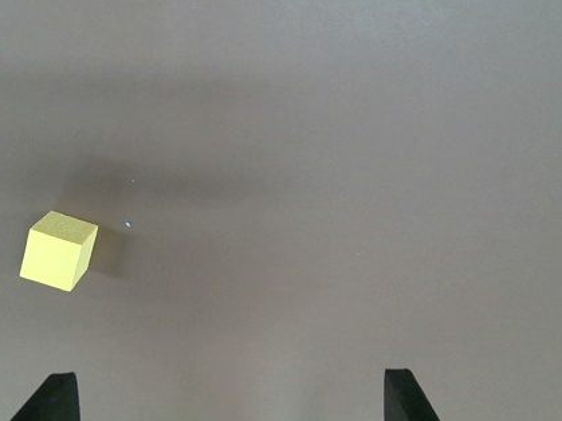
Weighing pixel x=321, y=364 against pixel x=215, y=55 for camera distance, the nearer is pixel x=215, y=55.
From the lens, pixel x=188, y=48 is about 21.8 in away.
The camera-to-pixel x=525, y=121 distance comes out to 22.9 in.
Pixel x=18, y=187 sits 23.9 in from the camera.
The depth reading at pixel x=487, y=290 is 25.8 in.
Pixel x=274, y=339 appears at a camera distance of 26.7 in.
